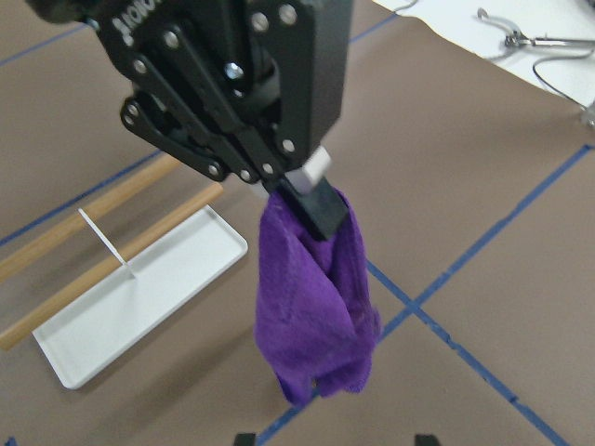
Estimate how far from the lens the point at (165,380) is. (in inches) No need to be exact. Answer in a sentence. It's about 18 inches away.
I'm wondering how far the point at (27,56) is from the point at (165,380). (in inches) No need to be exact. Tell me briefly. Best guess: 27 inches.
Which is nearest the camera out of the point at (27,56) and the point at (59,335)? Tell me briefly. Going with the point at (59,335).
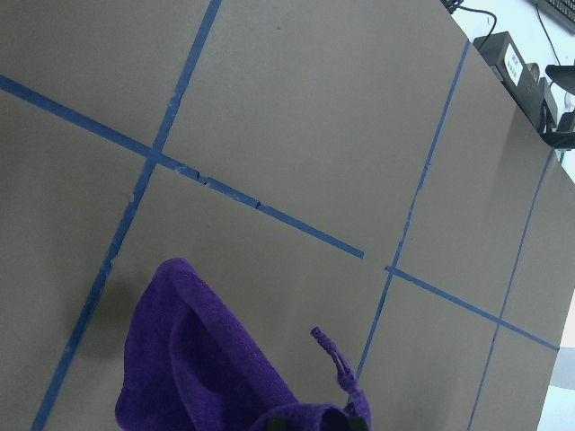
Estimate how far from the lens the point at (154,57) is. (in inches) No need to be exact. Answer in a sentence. It's about 15 inches away.
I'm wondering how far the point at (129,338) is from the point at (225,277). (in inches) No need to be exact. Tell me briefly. Best guess: 5 inches.
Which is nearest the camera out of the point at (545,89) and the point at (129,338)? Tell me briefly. Going with the point at (129,338).
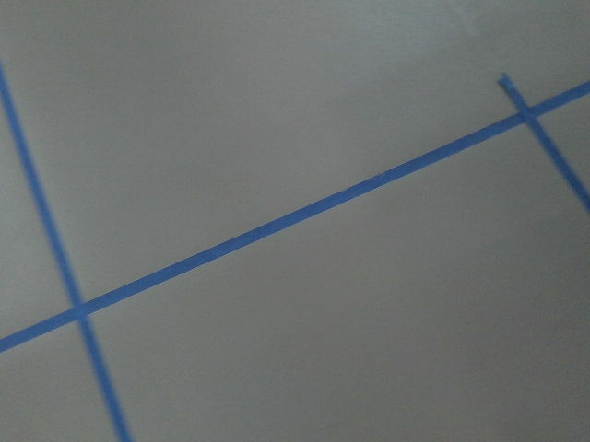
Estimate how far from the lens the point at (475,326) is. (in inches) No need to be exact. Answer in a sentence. It's about 13 inches away.
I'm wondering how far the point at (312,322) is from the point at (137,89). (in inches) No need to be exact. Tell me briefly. Best guess: 10 inches.
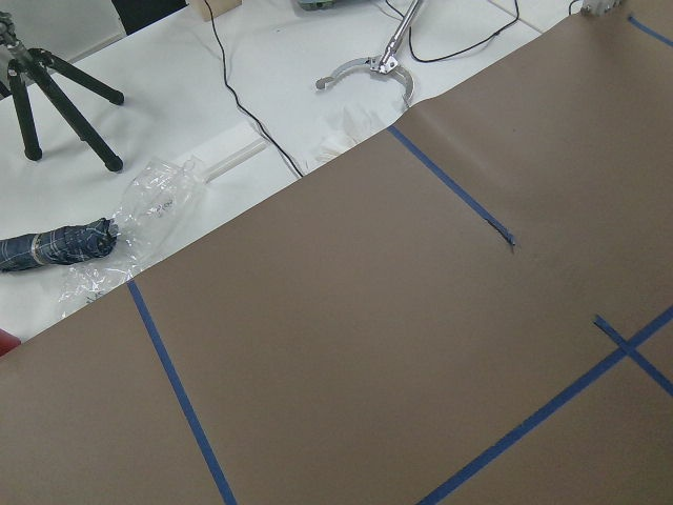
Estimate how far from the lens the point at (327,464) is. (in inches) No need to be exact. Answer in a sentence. It's about 19 inches away.
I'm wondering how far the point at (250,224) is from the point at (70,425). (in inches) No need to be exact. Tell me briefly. Best guess: 12 inches.
